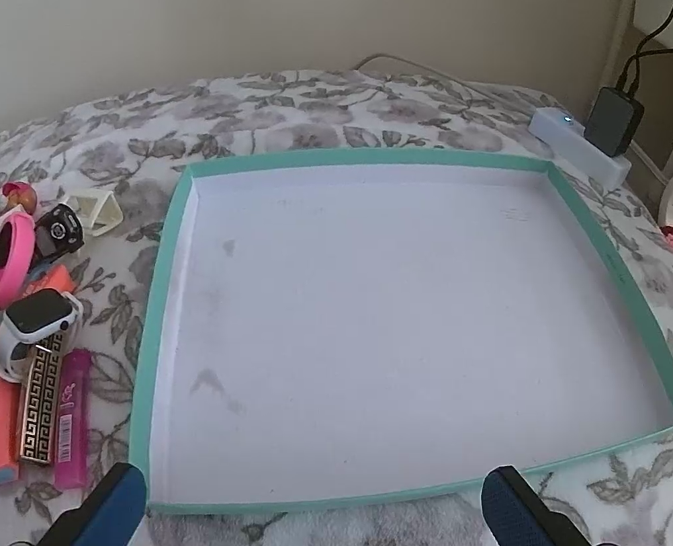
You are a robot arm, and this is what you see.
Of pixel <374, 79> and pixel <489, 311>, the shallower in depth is pixel <489, 311>.
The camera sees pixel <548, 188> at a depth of thirty-one centimetres.
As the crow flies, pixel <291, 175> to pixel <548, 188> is twenty-one centimetres.
